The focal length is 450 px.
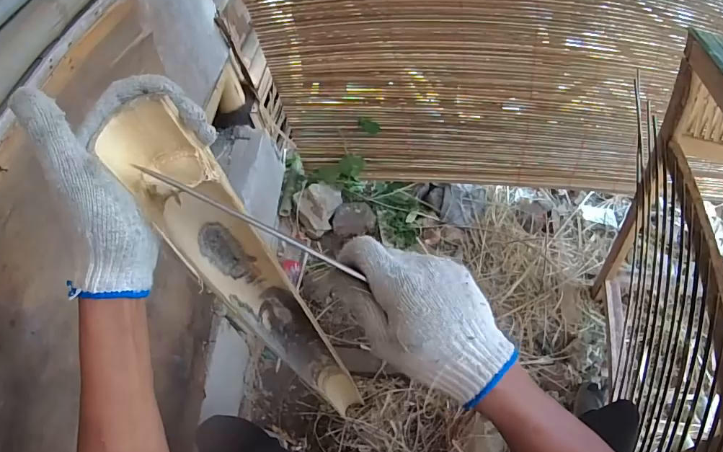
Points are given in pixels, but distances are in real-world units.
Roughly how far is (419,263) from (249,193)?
0.873 metres

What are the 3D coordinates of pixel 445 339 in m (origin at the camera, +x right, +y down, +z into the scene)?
(0.059, 0.077, 0.299)

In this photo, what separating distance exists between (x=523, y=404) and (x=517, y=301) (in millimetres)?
942

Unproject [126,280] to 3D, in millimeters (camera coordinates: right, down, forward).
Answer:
(-146, 32, 248)

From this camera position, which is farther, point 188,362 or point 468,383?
point 188,362

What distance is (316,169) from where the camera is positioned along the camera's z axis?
1.425m

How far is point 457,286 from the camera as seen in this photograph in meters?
0.317

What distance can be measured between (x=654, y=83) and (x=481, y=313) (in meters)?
0.907

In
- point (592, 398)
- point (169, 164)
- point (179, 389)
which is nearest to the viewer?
point (169, 164)

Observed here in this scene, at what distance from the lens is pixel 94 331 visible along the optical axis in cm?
24.0

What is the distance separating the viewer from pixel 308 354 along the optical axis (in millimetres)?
660

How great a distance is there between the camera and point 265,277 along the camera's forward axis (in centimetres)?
46.7

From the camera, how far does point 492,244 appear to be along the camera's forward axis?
1301mm

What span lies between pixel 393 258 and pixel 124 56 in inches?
23.75

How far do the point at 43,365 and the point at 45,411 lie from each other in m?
0.058

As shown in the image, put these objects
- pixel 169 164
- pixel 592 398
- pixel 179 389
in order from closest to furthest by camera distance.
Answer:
pixel 169 164, pixel 179 389, pixel 592 398

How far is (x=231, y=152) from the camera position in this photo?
1.231 meters

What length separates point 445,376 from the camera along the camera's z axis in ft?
0.976

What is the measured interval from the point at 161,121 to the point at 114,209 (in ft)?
0.229

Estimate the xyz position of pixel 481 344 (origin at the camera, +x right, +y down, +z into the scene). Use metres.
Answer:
(0.088, 0.082, 0.304)

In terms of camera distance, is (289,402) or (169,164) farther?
(289,402)

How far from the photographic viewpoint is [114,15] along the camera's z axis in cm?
61.1

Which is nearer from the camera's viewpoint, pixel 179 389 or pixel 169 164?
pixel 169 164
